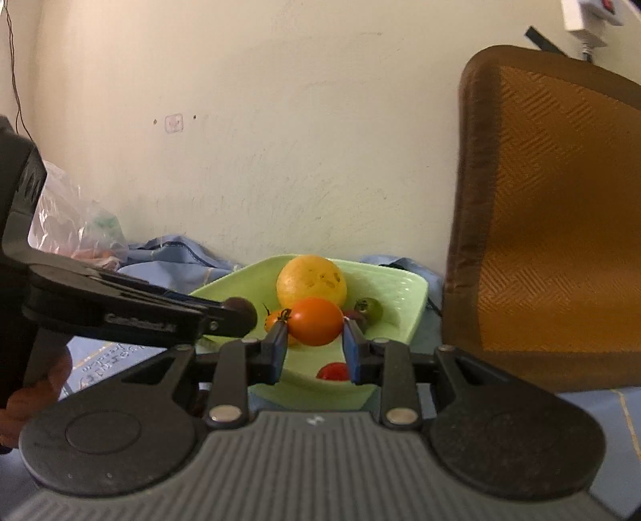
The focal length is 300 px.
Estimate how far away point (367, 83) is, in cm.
26.1
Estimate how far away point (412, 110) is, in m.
0.257
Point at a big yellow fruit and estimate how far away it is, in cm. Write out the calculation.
Location: (308, 275)
Edges: (276, 281), (345, 280)
Span in the image = sqrt((345 - 276)**2 + (281 - 280)**2) = 69 px
Real span ~ 6.3 cm
Distance = focal length * real span / span in the image = 300 * 6.3 / 69 = 27.4 cm
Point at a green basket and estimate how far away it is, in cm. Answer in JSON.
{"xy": [401, 291], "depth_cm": 27.0}
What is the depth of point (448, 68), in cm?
22.7
